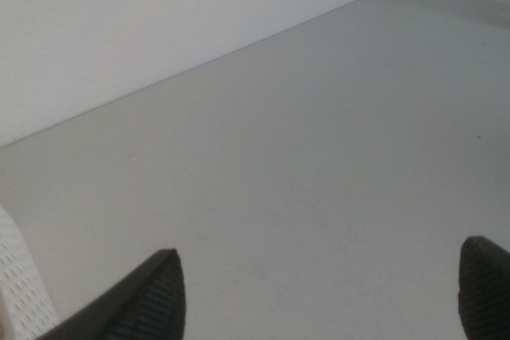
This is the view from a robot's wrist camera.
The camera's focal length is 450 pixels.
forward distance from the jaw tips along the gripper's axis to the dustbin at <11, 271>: 9 in
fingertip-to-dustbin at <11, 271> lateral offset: left: 10 in
